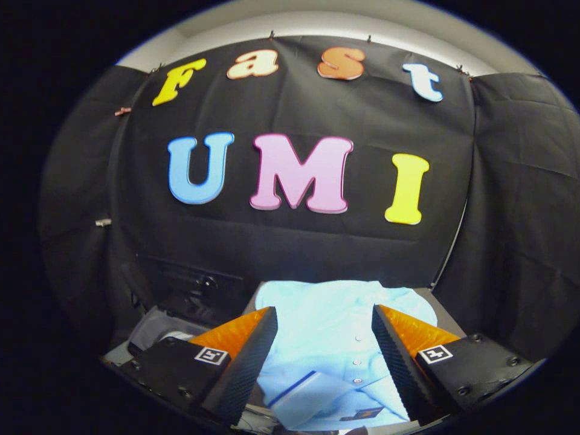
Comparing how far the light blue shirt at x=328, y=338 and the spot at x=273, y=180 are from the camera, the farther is the spot at x=273, y=180.
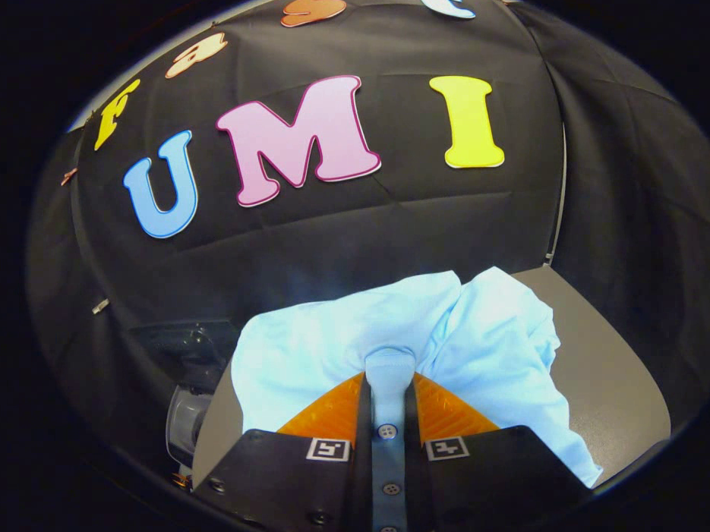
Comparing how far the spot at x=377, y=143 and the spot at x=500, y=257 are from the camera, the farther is the spot at x=500, y=257.
